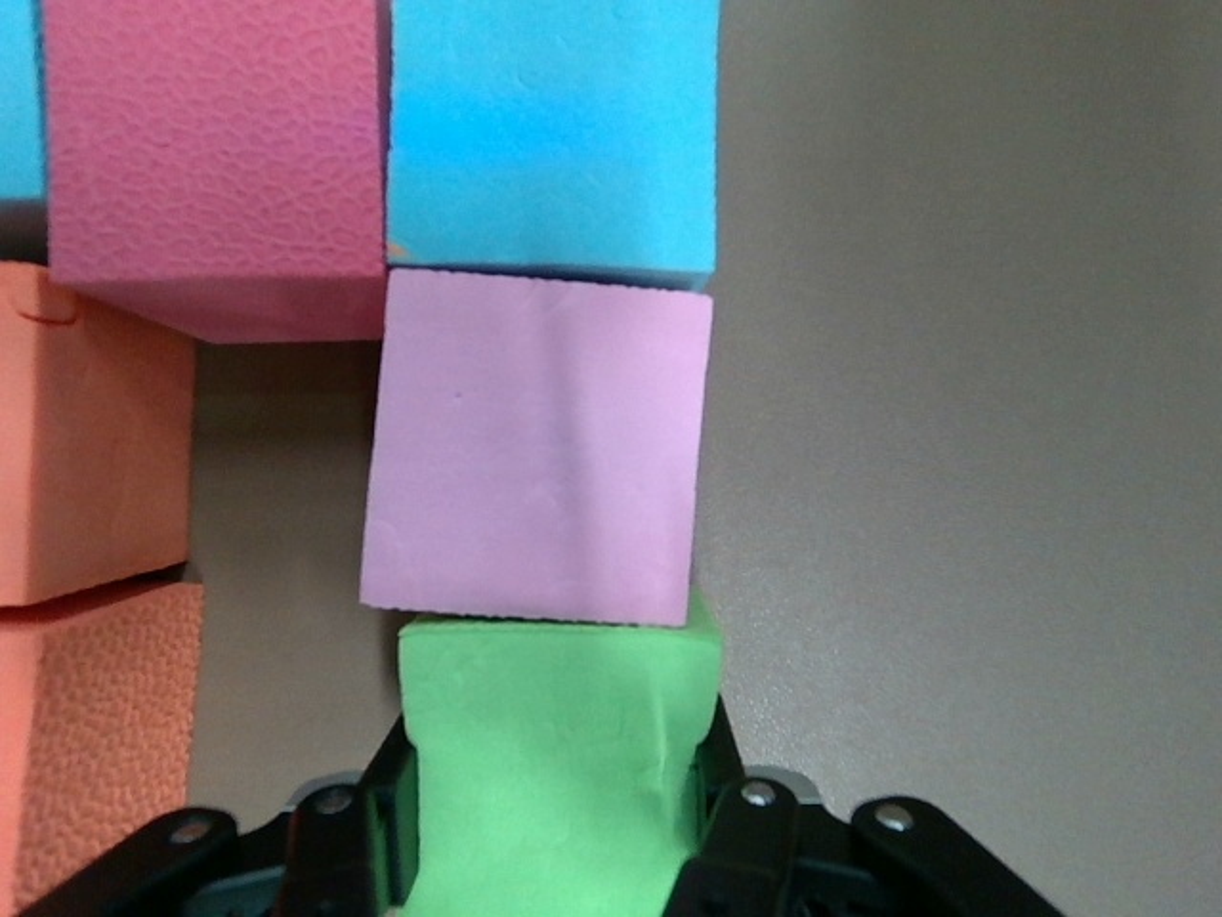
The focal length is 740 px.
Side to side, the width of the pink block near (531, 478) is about 5.7 centimeters.
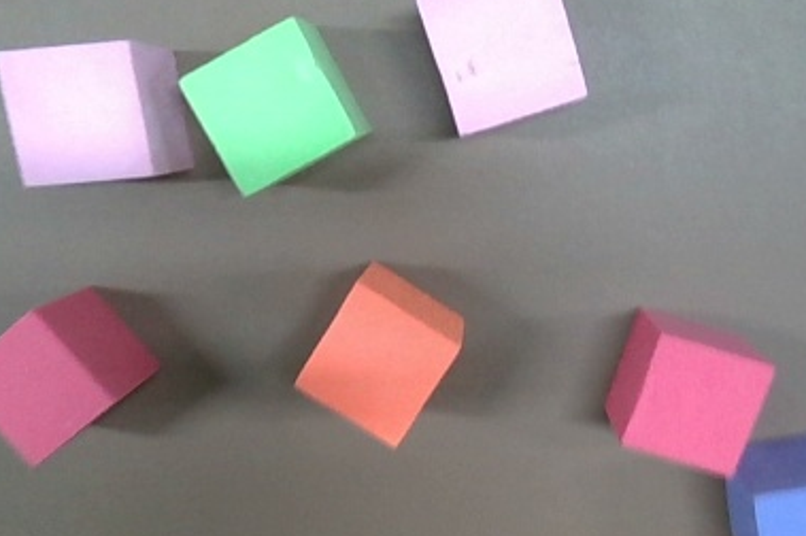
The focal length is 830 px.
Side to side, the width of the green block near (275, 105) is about 6.5 centimeters.
